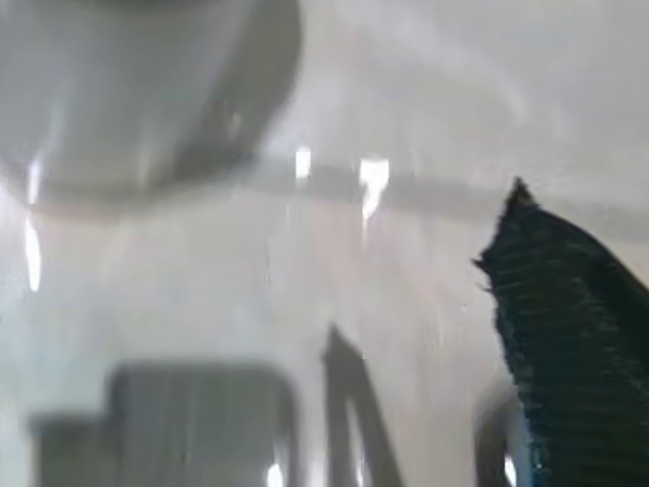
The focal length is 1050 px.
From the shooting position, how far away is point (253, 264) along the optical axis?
251mm

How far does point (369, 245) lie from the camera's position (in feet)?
0.848

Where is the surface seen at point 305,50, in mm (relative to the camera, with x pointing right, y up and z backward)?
(-7, 47, -260)

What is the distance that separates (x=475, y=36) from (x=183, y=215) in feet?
0.277

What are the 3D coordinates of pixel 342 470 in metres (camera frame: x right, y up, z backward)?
(0.002, -0.052, -0.248)

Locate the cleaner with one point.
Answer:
[117, 34]

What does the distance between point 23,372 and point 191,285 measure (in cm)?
4.5

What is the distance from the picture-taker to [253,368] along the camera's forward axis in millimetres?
247

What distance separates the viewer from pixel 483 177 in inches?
10.52

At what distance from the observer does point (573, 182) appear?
273 millimetres

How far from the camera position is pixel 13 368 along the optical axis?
0.233 m

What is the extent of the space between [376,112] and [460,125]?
20mm

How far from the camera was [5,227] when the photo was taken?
0.238 metres

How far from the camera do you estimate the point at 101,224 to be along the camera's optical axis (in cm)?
24.3
